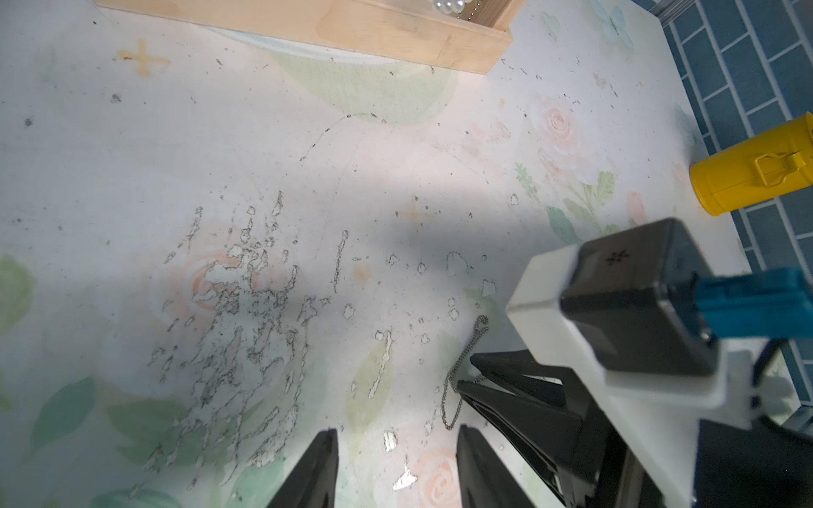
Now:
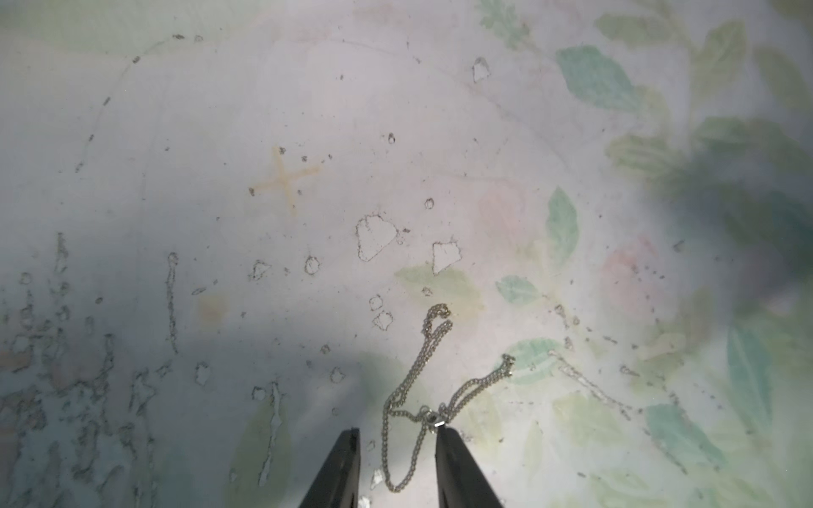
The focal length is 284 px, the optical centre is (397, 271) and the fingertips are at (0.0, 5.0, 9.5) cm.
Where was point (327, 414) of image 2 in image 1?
[415, 361]
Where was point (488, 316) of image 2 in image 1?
[506, 331]
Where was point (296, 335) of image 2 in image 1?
[406, 306]
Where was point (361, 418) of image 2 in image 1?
[434, 371]
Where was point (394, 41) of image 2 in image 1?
[477, 168]
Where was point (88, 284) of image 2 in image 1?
[291, 229]
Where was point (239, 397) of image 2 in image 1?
[367, 334]
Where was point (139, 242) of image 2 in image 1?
[328, 216]
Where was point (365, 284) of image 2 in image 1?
[447, 289]
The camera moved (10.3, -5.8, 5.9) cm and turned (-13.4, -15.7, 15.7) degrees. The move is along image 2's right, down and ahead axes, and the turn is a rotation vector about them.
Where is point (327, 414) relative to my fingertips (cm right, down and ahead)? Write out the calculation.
In image 1: (415, 361)
Lens distortion: small
Corrected for the turn = (415, 361) rotated by (13.4, 15.7, -15.7) degrees = (509, 277)
Disparity in x = 509 - 327 = 182 px
Pixels from centre = 509 - 397 = 112 px
Depth = (focal length · move right - pixels from centre · move ahead) / disparity = (284 · 10.3 - 112 · 5.9) / 182 = (2925.2 - 660.8) / 182 = 2264.4 / 182 = 12.4 cm
Right of the camera ≈ -3.1 cm
Down from the camera ≈ 5.8 cm
Offset = (right, down, depth) - fingertips = (-3.1, 5.8, 12.4) - (0.0, 5.0, 9.5) = (-3.1, 0.8, 2.9) cm
Would closing now pinch that exact spot? no
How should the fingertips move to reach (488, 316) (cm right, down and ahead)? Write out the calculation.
In image 1: (506, 331)
Lens distortion: small
Corrected for the turn = (506, 331) rotated by (13.4, 15.7, -15.7) degrees = (611, 220)
Disparity in x = 611 - 488 = 123 px
Pixels from centre = 611 - 397 = 214 px
Depth = (focal length · move right - pixels from centre · move ahead) / disparity = (284 · 10.3 - 214 · 5.9) / 123 = (2925.2 - 1262.6) / 123 = 1662.6 / 123 = 13.5 cm
Right of the camera ≈ 4.4 cm
Down from the camera ≈ 2.0 cm
Offset = (right, down, depth) - fingertips = (4.4, 2.0, 13.5) - (0.0, 5.0, 9.5) = (4.4, -3.0, 4.0) cm
Would closing now pinch that exact spot? no
